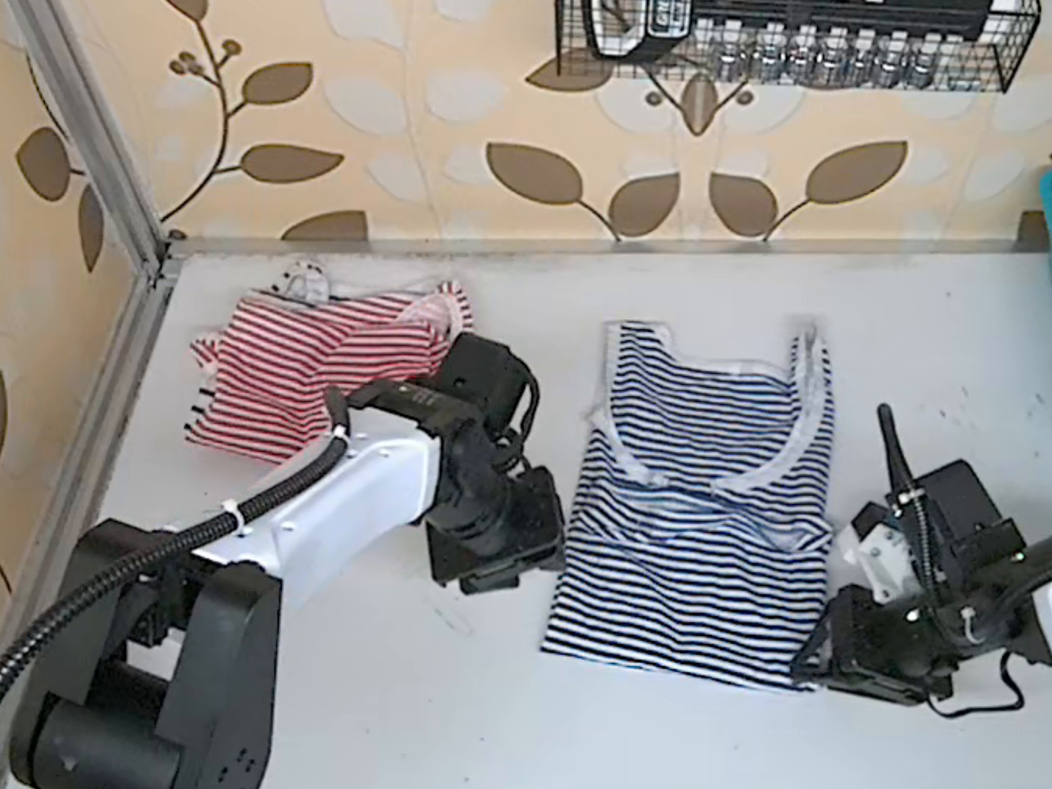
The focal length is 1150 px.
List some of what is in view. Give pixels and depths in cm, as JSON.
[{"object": "black socket tool set", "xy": [801, 13], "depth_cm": 85.4}]
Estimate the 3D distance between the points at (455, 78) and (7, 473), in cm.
53.8
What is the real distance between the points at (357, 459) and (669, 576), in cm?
41.8
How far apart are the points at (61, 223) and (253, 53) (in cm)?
25.9
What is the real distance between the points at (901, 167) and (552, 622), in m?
0.595
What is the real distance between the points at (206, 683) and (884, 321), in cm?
86.9
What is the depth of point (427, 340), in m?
1.084
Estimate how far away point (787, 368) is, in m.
1.114
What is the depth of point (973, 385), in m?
1.105
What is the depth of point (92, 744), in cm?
48.8
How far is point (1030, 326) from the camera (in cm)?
115.9
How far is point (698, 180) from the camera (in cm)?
120.1
